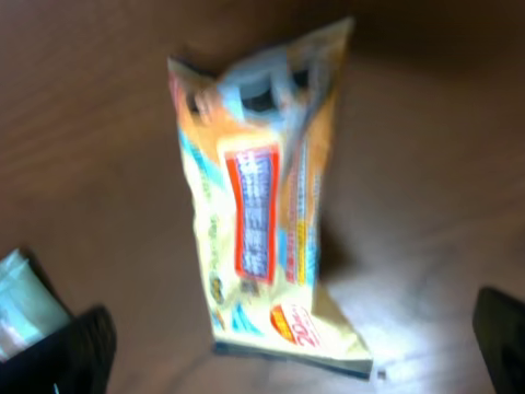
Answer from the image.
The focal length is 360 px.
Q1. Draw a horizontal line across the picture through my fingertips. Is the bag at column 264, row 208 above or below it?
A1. In the picture, the bag at column 264, row 208 is above the fingertips.

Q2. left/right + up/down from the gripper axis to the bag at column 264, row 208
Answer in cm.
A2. Go 1.3 centimeters left and 2.8 centimeters down.

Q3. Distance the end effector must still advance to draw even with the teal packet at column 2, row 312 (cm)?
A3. About 15.4 centimeters.

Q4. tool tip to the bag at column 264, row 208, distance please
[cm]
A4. Approximately 12.9 centimeters.

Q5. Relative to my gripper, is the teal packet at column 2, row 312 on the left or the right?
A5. I'm going with left.

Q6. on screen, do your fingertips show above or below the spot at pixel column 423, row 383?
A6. The fingertips appear above the spot at pixel column 423, row 383 in the image.

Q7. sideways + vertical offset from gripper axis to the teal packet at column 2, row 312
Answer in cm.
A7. Go 23.7 centimeters left and 14.1 centimeters down.

